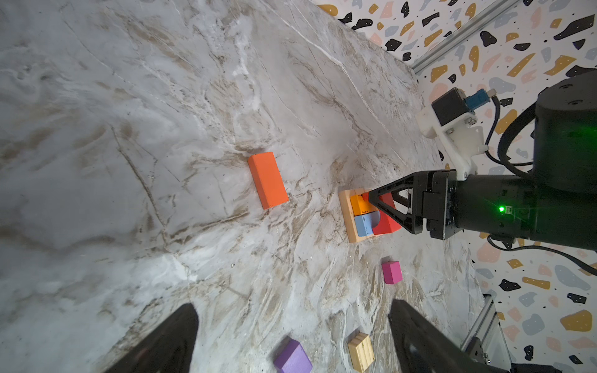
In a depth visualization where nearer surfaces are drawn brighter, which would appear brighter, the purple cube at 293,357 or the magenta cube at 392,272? the purple cube
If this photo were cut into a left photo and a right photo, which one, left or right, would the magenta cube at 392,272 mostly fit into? right
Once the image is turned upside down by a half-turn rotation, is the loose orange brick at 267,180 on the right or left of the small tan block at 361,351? right
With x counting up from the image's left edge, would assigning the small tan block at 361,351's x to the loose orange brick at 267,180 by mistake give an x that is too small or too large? too large
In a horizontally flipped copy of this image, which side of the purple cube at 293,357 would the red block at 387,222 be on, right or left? left
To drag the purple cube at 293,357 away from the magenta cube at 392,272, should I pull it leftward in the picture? yes
